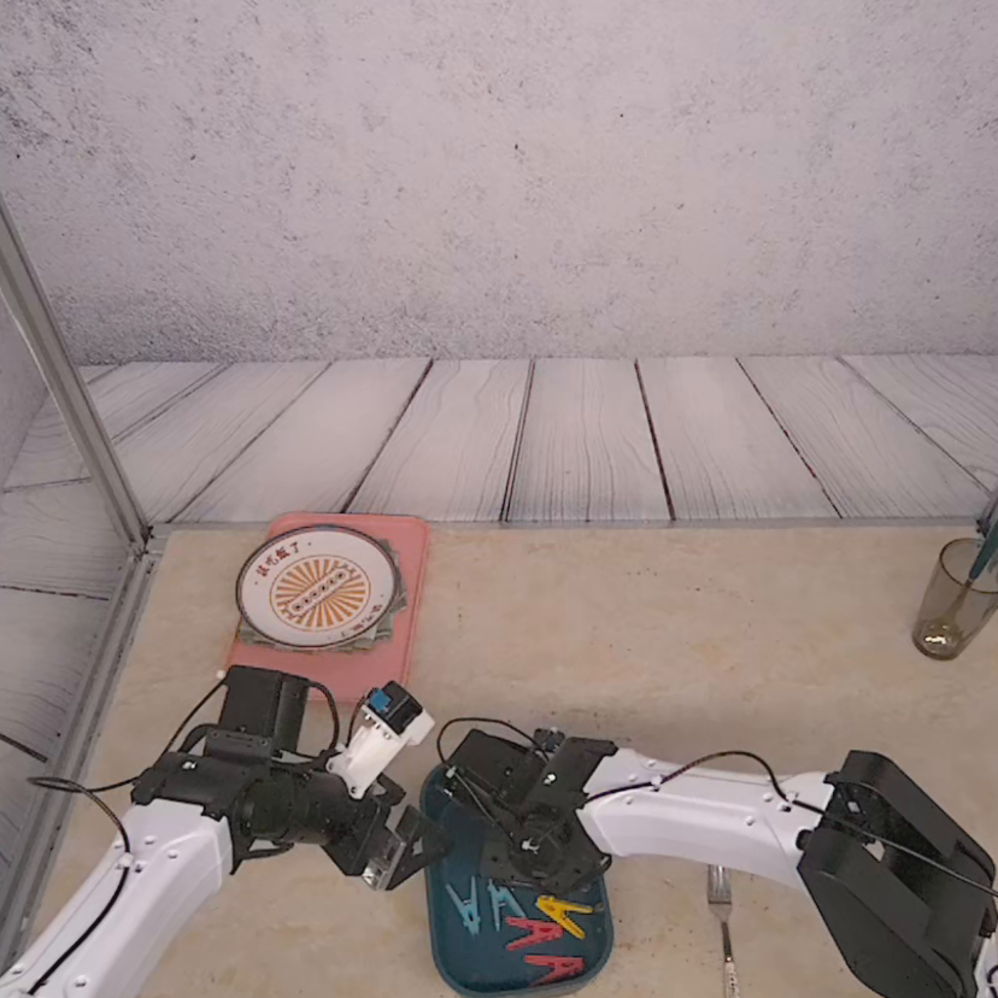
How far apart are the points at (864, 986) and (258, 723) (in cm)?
43.7
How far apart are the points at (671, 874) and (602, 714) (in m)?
0.199
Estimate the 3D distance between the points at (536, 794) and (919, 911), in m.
0.271
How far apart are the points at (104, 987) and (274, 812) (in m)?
0.182
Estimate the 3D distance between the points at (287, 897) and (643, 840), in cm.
45.2
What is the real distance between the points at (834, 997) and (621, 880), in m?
0.221
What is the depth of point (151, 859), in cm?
53.3
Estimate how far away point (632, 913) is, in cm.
90.4
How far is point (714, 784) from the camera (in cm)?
59.6
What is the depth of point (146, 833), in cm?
55.3
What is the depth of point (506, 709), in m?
1.051
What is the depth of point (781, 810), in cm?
54.6
